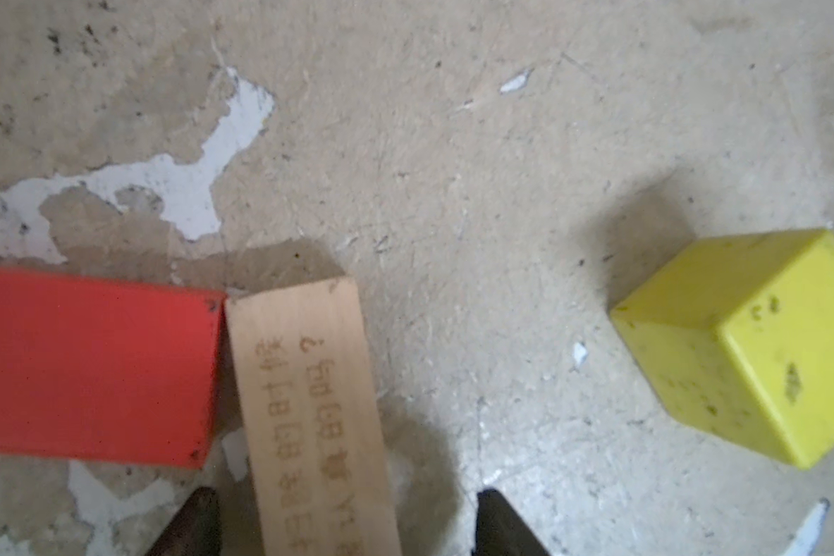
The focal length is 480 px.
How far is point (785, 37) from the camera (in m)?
0.119
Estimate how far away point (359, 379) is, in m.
0.090
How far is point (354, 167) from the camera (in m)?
0.105
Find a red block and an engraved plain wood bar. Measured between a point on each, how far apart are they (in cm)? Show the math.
Red block: at (29, 360), depth ≈ 8.1 cm
Engraved plain wood bar: at (318, 455), depth ≈ 8.7 cm
Offset in the image plane ≈ 5.2 cm
Depth offset = 8.7 - 8.1 = 0.6 cm
Distance = √(offset in the image plane² + depth offset²) = √(5.2² + 0.6²) = 5.2 cm
